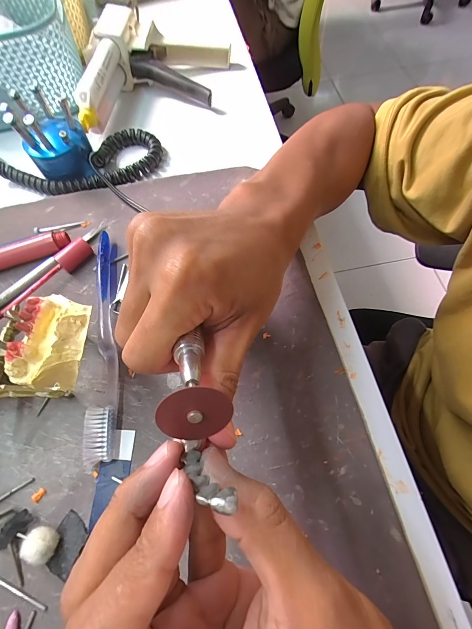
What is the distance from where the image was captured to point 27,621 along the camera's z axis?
0.157 m

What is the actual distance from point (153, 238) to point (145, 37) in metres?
0.359

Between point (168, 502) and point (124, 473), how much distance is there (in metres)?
0.127

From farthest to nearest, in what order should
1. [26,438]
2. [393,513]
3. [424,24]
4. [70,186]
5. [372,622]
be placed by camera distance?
1. [424,24]
2. [70,186]
3. [26,438]
4. [393,513]
5. [372,622]

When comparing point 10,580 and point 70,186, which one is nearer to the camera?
point 10,580

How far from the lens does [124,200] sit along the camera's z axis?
0.966ft

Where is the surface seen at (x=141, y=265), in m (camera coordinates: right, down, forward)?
(-0.041, -0.021, 0.128)

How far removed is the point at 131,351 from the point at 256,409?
113 millimetres

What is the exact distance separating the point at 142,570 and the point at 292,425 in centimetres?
14.2

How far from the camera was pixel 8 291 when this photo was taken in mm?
249

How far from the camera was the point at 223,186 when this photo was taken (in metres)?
0.305

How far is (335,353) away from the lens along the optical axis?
0.225 meters

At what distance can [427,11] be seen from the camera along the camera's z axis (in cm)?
160.0

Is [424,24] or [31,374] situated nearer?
[31,374]

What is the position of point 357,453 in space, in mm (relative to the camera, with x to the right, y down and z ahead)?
(79, 92, 194)

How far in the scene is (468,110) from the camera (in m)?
0.238

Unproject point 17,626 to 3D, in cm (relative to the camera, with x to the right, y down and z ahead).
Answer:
(-12.3, 17.6, 15.5)

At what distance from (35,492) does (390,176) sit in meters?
0.379

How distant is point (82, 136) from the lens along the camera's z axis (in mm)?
304

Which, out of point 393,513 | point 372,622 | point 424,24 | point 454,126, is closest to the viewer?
point 372,622

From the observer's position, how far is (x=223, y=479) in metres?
0.099

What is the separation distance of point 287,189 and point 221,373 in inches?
5.31

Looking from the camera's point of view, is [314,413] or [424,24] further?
[424,24]
